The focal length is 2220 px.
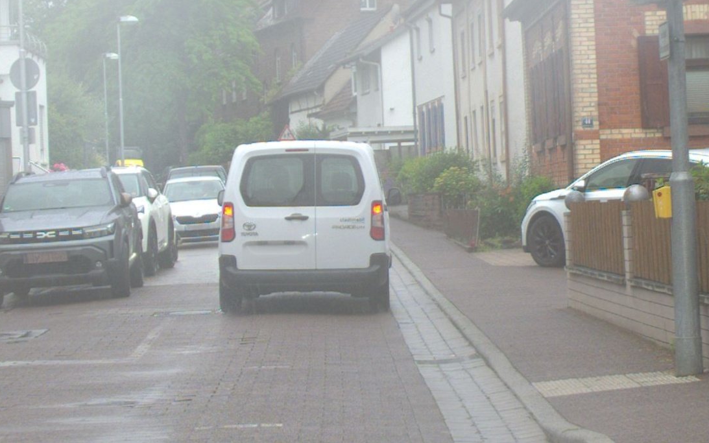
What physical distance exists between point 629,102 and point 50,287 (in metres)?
13.5

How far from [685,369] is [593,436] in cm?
362

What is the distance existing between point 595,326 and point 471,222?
23.3 metres

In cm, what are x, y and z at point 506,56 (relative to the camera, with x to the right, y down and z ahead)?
(384, -413, 5608)

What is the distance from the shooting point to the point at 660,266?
55.4 ft

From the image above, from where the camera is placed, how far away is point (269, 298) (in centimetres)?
2284

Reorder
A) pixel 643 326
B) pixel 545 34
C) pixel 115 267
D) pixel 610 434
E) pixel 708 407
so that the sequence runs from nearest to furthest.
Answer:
pixel 610 434, pixel 708 407, pixel 643 326, pixel 115 267, pixel 545 34

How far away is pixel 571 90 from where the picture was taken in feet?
133

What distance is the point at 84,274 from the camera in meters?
26.9

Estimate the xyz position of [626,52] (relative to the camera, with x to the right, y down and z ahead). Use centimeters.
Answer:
(455, -281, 3717)

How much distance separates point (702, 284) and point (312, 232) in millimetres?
8762

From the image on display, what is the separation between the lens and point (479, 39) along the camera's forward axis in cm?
6594

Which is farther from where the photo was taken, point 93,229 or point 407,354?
point 93,229

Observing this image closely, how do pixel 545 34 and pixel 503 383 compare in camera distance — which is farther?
pixel 545 34

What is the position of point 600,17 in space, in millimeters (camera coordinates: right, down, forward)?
(4106, -3393, 37101)

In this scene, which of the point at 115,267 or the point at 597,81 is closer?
the point at 115,267

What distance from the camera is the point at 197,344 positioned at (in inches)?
772

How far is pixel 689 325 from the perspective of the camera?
50.8 feet

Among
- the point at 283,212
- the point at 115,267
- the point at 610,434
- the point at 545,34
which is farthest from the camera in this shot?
the point at 545,34

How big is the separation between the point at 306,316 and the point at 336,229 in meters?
0.93

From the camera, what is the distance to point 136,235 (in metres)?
27.2

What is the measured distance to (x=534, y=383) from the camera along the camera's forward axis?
48.7 feet

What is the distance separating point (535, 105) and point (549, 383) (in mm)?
35380
